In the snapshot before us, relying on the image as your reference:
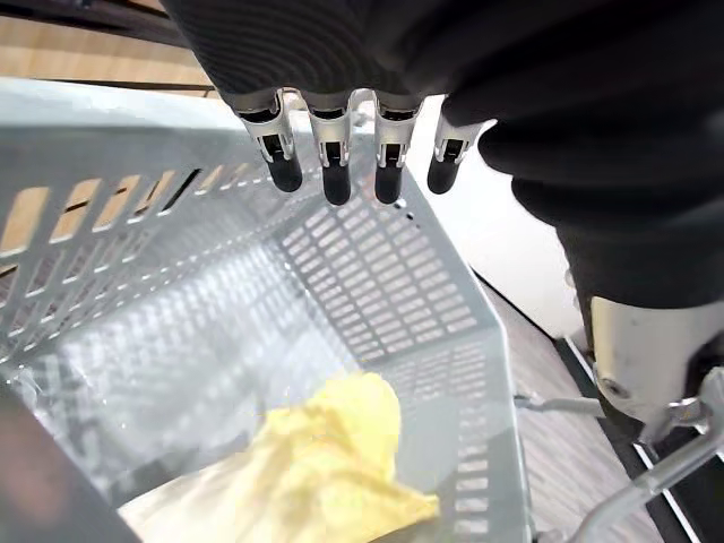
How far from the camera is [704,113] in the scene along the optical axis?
0.232ft

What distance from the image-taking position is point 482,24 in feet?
0.212

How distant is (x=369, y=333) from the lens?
0.428 metres

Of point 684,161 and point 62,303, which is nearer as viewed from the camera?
point 684,161

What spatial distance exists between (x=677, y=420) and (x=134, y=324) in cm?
41.1

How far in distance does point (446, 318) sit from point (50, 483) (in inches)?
13.61

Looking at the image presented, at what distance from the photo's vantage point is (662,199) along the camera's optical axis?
3.77 inches

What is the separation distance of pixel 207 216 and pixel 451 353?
0.278m

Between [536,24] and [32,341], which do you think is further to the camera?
[32,341]

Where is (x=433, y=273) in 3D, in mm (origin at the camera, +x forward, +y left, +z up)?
(382, -69, 10)

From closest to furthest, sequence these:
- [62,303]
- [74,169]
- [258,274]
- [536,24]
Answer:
[536,24] < [74,169] < [62,303] < [258,274]

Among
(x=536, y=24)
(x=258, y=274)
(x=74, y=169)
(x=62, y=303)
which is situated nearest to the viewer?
(x=536, y=24)

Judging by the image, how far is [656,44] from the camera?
60 millimetres

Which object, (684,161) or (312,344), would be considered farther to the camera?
(312,344)

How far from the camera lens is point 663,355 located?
0.645 feet

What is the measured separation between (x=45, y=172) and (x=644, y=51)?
0.554 feet

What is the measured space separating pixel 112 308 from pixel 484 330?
13.87 inches

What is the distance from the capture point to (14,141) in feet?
0.323

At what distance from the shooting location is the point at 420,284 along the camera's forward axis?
390 millimetres

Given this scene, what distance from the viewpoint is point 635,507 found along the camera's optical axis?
0.739ft

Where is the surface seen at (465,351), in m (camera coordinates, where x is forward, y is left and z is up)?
(0.374, -0.102, -0.075)

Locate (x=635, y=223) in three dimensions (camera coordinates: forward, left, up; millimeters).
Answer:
(103, -79, 18)

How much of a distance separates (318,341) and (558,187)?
0.344 m
